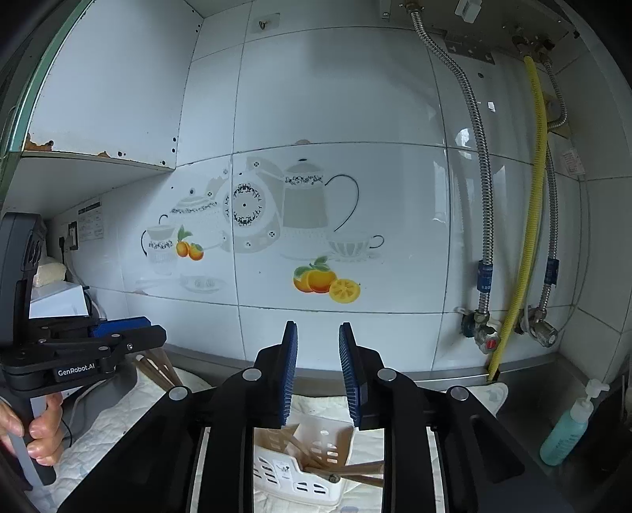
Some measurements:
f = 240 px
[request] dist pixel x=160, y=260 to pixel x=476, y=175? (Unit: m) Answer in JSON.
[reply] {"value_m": 0.572}
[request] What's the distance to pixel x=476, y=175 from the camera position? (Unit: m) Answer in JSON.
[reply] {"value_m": 0.285}
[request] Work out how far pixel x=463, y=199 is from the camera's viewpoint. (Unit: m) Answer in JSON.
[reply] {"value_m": 0.298}
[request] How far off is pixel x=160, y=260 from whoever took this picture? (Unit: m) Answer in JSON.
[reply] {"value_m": 0.407}
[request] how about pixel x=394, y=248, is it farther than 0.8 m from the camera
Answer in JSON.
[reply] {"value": false}
